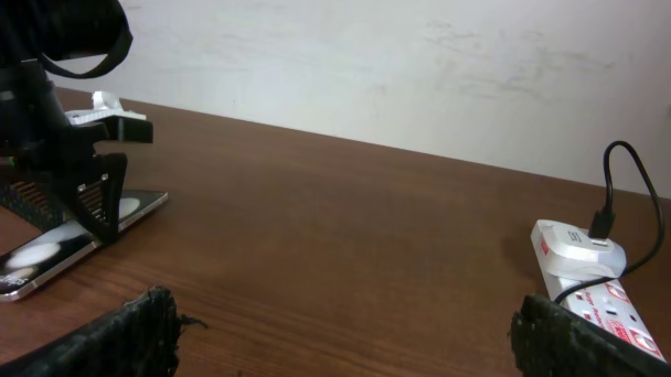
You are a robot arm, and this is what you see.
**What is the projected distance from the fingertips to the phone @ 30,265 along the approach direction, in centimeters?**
Roughly 16.9 centimeters.

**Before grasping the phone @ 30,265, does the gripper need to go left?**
Yes

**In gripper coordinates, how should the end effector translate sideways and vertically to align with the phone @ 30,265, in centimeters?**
Left: 27.2 centimeters and down: 12.1 centimeters.

